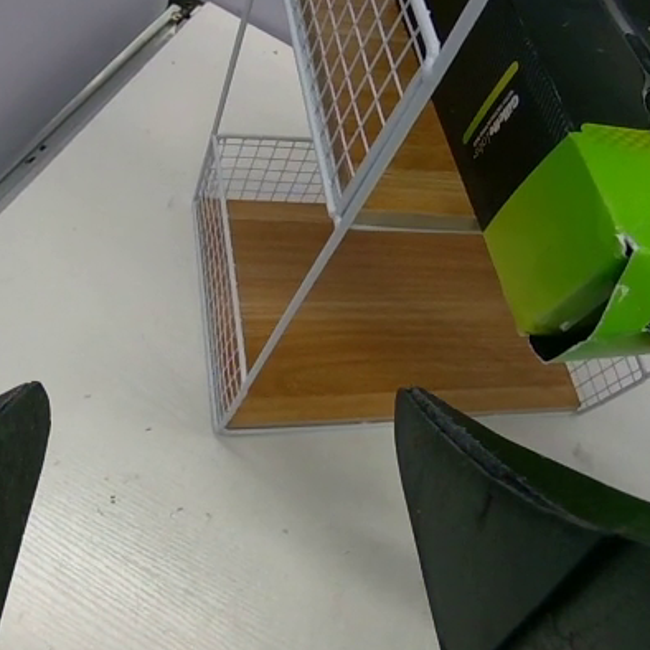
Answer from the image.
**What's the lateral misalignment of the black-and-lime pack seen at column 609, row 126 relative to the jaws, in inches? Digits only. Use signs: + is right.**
4.6

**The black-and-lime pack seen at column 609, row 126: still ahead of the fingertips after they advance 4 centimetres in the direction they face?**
yep

